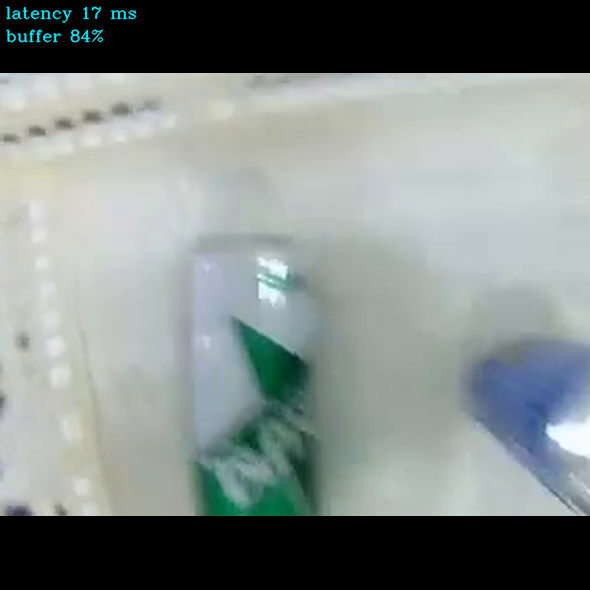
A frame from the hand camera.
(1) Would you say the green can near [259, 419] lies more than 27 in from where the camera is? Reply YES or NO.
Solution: NO.
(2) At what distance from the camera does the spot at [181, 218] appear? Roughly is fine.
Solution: Roughly 13 in.
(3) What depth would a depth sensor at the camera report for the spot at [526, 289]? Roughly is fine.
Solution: Roughly 12 in.
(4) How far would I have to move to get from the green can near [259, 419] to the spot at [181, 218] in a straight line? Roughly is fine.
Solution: Roughly 4 in.
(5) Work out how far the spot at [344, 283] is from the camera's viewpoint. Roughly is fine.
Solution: Roughly 13 in.
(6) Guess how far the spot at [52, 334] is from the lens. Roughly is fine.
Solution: Roughly 13 in.
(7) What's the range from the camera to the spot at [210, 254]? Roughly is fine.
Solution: Roughly 12 in.
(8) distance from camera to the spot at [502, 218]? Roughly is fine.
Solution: Roughly 12 in.
